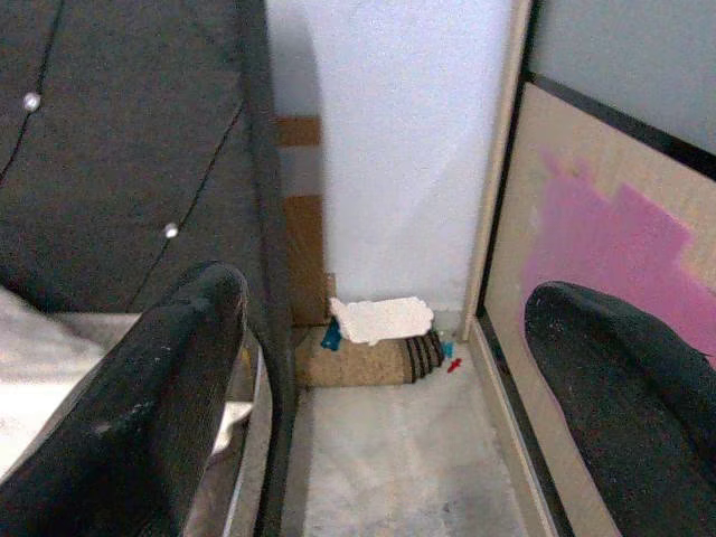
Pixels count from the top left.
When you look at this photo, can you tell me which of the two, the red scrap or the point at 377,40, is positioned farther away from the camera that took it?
My answer is the red scrap.
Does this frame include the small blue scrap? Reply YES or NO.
YES
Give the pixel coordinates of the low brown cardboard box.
365,358
